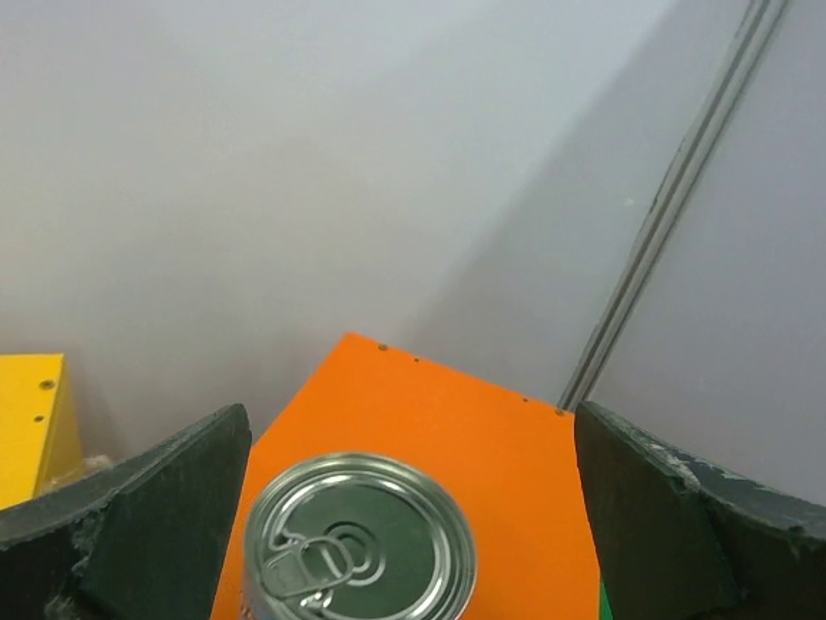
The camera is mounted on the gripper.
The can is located 0.08 m from the end effector's fingertips.
